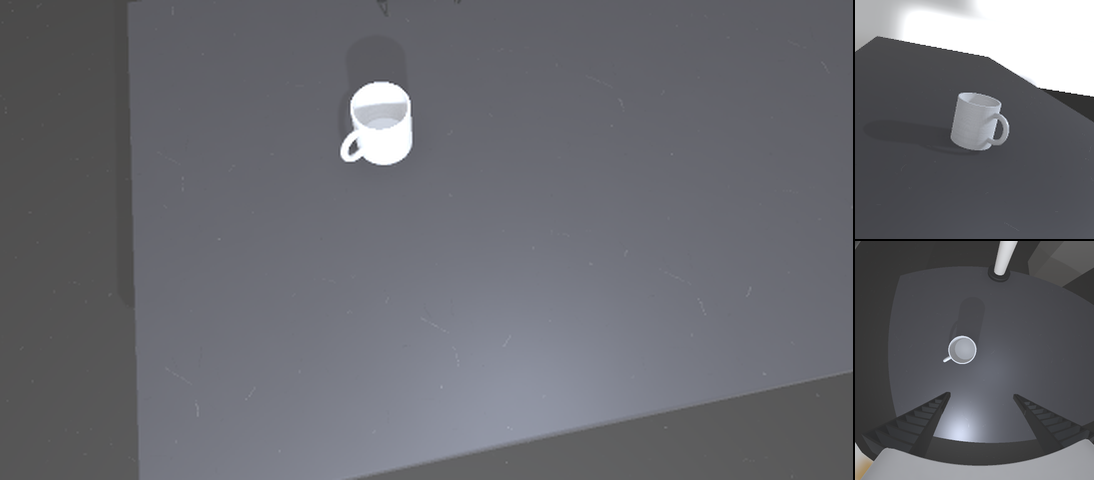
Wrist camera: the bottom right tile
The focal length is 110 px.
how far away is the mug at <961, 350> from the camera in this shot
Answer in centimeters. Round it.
about 41 centimeters
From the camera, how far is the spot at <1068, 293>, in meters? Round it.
about 0.35 meters
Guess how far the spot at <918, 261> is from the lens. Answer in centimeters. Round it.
about 102 centimeters
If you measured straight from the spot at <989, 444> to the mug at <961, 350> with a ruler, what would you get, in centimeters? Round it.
about 160 centimeters
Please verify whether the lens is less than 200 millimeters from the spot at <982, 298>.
no
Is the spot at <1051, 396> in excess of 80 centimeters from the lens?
no
